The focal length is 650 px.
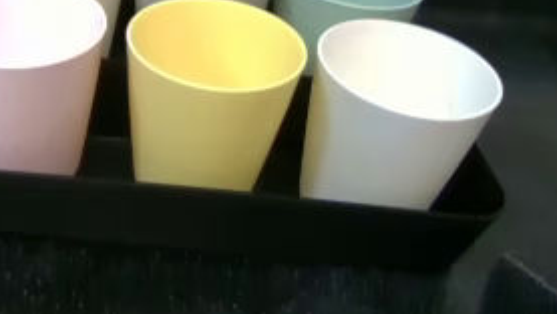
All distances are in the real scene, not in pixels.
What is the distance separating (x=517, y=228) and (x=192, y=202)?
174 millimetres

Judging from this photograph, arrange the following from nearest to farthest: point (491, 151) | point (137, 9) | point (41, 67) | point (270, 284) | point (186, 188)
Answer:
point (41, 67) → point (186, 188) → point (270, 284) → point (137, 9) → point (491, 151)

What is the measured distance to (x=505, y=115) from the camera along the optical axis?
442mm

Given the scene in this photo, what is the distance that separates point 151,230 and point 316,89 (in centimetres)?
9.4

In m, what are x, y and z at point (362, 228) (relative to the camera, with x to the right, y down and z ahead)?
(0.034, 0.029, 0.293)

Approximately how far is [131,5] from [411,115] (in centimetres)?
18.3

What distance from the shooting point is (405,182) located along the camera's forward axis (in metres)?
0.285

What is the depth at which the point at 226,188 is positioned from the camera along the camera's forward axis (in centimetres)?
29.3

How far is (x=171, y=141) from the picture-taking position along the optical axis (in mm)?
270

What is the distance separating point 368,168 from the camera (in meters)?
0.282

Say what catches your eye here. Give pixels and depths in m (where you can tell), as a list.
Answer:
- white cup [405,111]
- yellow cup [214,93]: 0.251 m
- tray [194,222]: 0.283 m
- pink cup [17,75]: 0.236 m

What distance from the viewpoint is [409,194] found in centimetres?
29.1

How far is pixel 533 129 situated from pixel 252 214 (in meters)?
0.227

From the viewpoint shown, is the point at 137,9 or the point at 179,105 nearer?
the point at 179,105

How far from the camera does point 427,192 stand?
0.294 meters

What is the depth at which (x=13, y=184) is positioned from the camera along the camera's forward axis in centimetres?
25.4

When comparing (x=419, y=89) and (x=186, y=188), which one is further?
(x=419, y=89)

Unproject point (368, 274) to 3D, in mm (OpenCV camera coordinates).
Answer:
(38, 51, 312)
